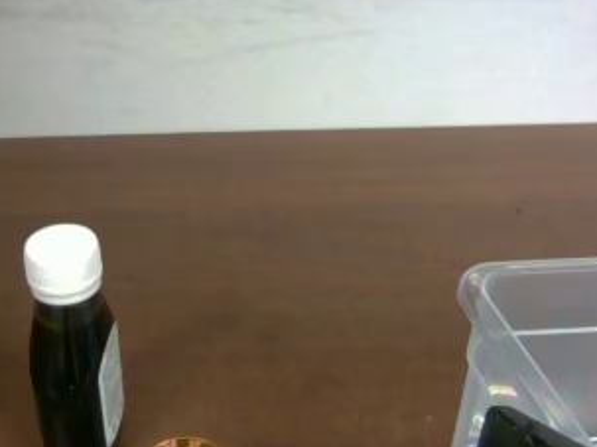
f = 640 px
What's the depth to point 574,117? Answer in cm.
68
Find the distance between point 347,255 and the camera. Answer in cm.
45
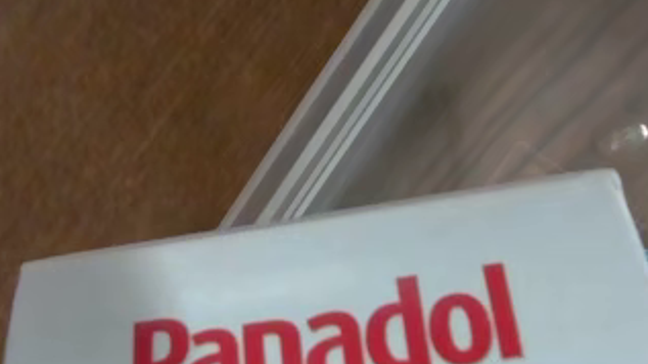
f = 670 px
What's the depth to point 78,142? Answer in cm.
20
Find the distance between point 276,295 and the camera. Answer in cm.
7
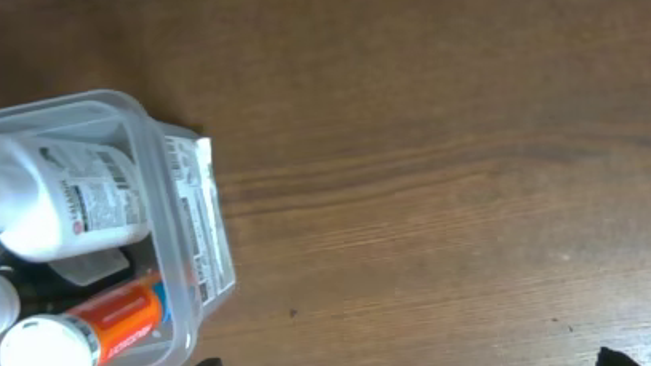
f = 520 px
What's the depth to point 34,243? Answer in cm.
25
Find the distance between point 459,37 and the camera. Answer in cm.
31
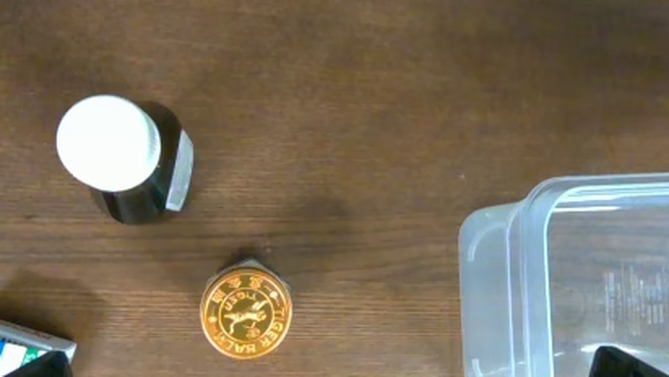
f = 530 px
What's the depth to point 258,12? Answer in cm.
29
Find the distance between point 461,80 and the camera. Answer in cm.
31
